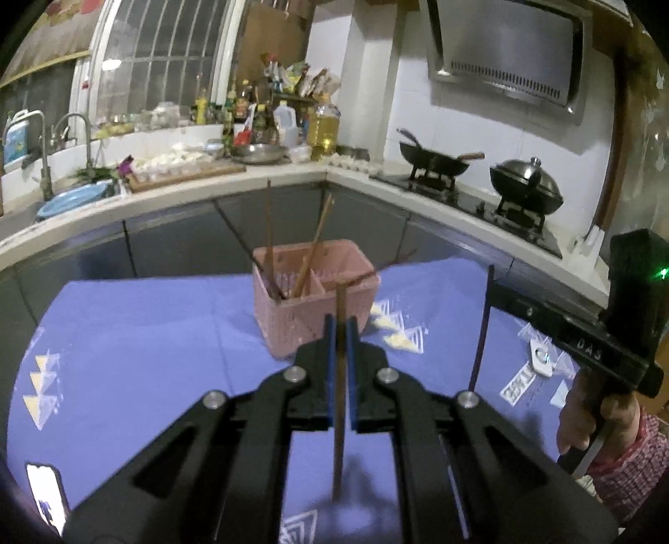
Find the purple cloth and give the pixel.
(138, 335)
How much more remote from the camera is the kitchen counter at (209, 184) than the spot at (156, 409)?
41.4 cm.
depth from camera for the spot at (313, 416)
6.6 cm.
